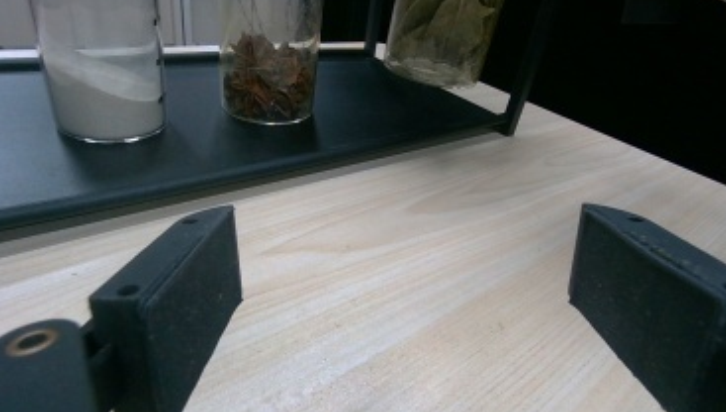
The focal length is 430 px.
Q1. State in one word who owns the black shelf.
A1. Unknown

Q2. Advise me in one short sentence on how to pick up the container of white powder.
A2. Grip it gently around its sides and keep it upright so the powder doesn't spill.

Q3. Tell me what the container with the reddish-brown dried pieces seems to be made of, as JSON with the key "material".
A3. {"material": "clear glass or plastic"}

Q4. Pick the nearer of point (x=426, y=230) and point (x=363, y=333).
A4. Point (x=363, y=333).

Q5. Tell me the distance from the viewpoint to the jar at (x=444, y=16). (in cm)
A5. 25.1cm.

